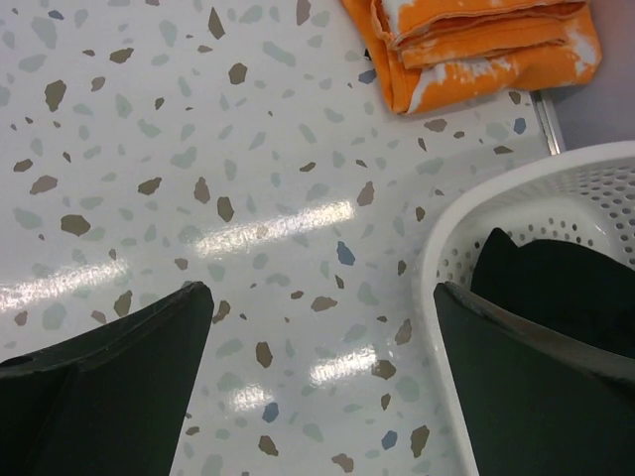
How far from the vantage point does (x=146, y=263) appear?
0.980 ft

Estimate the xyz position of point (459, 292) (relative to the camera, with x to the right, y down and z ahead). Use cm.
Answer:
(4.5, 1.6, 12.9)

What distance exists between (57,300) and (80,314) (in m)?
0.020

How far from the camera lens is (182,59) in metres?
0.312

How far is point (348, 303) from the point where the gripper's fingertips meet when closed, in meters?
0.174

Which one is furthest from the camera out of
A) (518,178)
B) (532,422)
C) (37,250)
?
(37,250)

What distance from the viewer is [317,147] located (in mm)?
324

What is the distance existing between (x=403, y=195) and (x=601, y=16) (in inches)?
9.12

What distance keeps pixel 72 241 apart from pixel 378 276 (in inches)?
9.40

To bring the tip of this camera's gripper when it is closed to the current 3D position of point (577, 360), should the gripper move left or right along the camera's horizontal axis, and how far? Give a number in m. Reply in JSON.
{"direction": "right", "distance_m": 0.050}

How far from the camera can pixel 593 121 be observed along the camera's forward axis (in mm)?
358

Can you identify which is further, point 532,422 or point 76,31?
point 76,31

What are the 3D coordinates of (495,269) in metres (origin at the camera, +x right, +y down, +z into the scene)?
(0.127, 0.019, 0.290)

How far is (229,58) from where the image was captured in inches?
12.52

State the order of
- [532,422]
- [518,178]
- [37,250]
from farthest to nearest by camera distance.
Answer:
[37,250] > [518,178] > [532,422]

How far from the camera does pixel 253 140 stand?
1.039 feet

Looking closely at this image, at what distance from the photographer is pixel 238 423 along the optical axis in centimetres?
30.1

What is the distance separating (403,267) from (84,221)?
25.3cm

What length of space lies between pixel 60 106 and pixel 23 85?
0.098 feet

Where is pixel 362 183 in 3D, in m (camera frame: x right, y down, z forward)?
(0.031, -0.050, 0.327)

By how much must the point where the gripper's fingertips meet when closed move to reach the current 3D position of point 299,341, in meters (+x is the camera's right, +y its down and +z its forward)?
(-0.020, 0.060, 0.162)

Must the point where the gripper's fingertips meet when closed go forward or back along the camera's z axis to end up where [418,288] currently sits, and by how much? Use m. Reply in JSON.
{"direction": "forward", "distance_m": 0.096}

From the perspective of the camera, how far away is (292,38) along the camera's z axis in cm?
32.6

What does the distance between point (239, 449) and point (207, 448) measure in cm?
2.4

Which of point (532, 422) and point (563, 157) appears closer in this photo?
point (532, 422)

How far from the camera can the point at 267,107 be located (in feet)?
1.050
